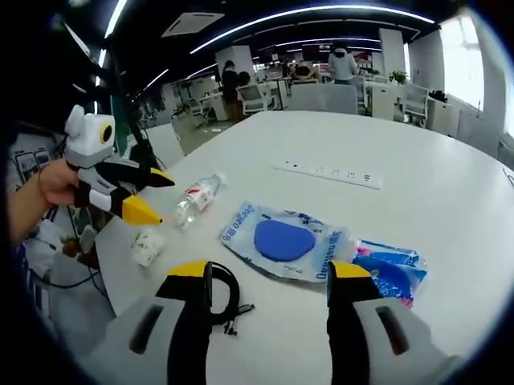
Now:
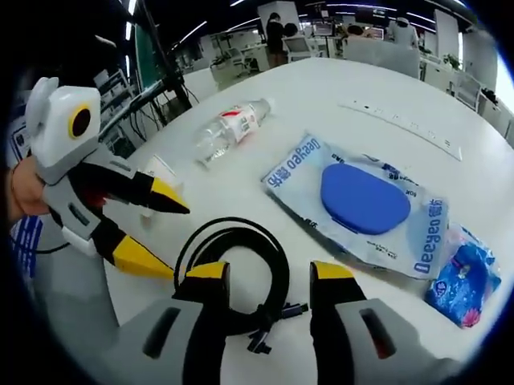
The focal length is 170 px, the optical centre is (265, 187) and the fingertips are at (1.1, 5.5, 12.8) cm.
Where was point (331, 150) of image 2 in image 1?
[261, 211]
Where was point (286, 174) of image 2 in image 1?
[233, 232]
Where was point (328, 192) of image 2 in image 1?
[259, 240]
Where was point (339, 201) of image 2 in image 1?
[266, 245]
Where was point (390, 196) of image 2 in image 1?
[300, 236]
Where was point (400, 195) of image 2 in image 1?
[308, 234]
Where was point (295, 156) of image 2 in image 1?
[238, 220]
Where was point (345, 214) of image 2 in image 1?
[270, 252]
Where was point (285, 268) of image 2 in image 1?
[237, 286]
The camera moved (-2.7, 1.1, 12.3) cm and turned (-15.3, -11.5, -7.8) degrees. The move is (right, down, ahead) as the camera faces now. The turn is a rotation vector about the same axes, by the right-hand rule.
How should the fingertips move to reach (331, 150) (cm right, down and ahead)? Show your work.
Match in image 1: (261, 211)
Lens distortion: too large to triangulate
Depth by eye ≈ 20.7 cm
Right of the camera ≈ 8.6 cm
Down from the camera ≈ -4.9 cm
Offset = (right, down, depth) - fingertips = (8.6, -4.9, 20.7) - (1.1, 5.5, 12.8) = (7.5, -10.4, 7.9) cm
If I closed now, would that point be between the fingertips? no
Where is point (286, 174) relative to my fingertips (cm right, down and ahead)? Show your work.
Match in image 1: (233, 232)
Lens distortion: too large to triangulate
Depth by eye ≈ 19.7 cm
Right of the camera = (x - centre x) × depth / focal length = (286 - 265) × 19.7 / 170 = 2.4 cm
Down from the camera = (y - centre y) × depth / focal length = (174 - 187) × 19.7 / 170 = -1.5 cm
Offset = (right, down, depth) - fingertips = (2.4, -1.5, 19.7) - (1.1, 5.5, 12.8) = (1.3, -7.0, 6.9) cm
If I closed now, would that point be between the fingertips? no
